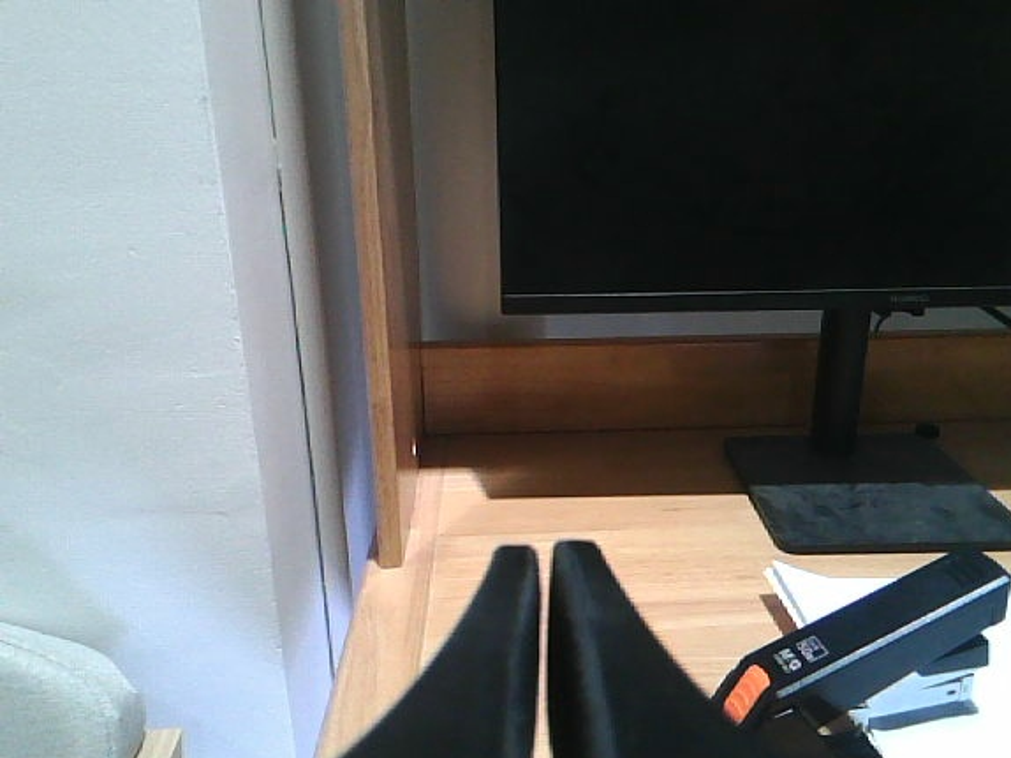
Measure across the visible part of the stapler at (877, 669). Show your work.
True size ≈ 6.2 cm
Endpoints: (846, 606), (905, 724)
Size in the image = √((905 − 846)² + (724 − 606)²) = 132 px
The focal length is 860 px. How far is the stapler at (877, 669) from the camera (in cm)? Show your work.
Distance from the camera = focal length × true size / size in the image = 860 × 6.2 / 132 = 40.4 cm
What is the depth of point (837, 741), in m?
0.390
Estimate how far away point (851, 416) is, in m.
0.669
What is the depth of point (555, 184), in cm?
53.8
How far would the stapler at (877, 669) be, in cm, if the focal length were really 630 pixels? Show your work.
Distance from the camera = focal length × true size / size in the image = 630 × 6.2 / 132 = 29.6 cm
